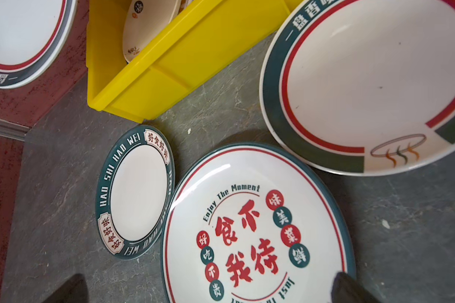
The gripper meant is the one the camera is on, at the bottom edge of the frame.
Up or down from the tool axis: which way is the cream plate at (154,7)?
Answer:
up
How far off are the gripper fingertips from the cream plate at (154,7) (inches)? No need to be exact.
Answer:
15
